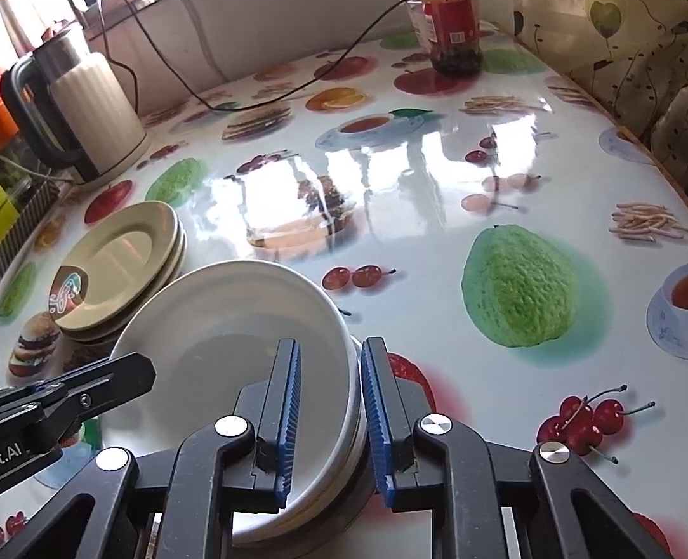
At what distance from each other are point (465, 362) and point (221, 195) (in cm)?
28.2

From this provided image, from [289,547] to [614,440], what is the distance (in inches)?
6.30

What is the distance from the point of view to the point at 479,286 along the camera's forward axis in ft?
0.750

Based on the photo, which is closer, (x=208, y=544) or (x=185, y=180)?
(x=208, y=544)

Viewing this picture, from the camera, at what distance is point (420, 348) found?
215 millimetres

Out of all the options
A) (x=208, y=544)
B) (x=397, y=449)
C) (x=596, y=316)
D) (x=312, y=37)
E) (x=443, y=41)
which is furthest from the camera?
(x=312, y=37)

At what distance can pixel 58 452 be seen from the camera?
8.8 centimetres

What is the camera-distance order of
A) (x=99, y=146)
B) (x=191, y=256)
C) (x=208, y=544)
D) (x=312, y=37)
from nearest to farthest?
(x=208, y=544) → (x=191, y=256) → (x=99, y=146) → (x=312, y=37)

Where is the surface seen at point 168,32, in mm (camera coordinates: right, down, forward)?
(-312, -438, 543)

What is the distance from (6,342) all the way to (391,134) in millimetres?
496

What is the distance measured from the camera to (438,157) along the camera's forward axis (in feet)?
1.036

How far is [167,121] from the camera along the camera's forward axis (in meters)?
0.583

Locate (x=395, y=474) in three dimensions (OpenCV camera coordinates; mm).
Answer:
(10, 38, 70)

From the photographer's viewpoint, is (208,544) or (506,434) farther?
(506,434)

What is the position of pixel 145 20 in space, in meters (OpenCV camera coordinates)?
(-0.354, -0.460, 0.519)

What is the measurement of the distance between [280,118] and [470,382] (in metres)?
0.387

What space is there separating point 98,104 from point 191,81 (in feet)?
0.785

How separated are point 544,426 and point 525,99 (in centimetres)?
32.4

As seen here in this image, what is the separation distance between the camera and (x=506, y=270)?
0.754 feet

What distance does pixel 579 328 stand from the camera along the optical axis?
191mm

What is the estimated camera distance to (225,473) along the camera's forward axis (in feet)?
0.223

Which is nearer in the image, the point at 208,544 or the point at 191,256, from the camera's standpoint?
the point at 208,544

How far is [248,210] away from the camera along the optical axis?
340 mm
